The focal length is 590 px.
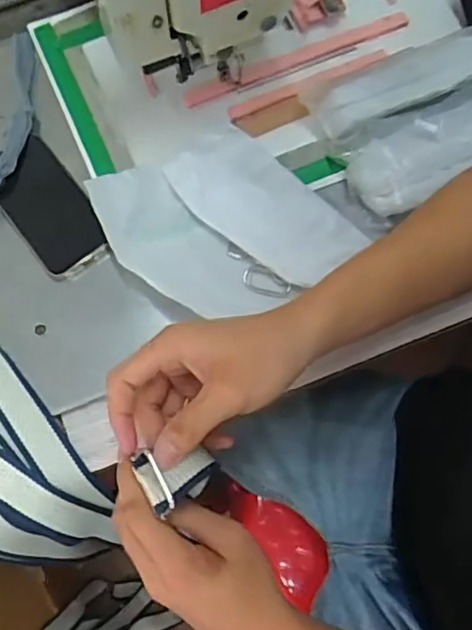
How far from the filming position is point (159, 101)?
62.3cm

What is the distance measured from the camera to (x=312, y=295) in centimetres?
42.1

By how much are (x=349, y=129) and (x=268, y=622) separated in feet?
1.402

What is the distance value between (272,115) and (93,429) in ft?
1.141

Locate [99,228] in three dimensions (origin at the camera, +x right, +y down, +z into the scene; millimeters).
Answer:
(-123, -76, 533)

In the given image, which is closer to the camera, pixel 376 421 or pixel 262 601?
pixel 262 601

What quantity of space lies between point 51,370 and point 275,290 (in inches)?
8.34

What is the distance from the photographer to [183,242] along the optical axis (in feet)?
1.804

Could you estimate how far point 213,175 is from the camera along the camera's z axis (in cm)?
55.7

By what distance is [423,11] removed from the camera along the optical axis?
2.111ft

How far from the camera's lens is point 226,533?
1.301ft

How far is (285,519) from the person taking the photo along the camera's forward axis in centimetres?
71.5

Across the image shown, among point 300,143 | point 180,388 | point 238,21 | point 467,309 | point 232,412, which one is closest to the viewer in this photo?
point 232,412

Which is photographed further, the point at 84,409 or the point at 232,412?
the point at 84,409

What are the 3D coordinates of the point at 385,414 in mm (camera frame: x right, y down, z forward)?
(152, 102, 605)

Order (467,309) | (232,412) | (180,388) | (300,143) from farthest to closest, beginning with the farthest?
1. (300,143)
2. (467,309)
3. (180,388)
4. (232,412)

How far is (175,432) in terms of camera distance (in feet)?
1.235

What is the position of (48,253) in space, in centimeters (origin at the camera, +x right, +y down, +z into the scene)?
(-17.3, -5.6, 54.6)

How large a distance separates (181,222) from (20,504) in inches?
11.24

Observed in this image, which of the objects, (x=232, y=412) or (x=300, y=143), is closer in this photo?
(x=232, y=412)

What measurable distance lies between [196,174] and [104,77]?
0.165 meters

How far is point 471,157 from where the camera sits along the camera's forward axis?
0.551 m

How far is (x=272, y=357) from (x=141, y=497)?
12.5cm
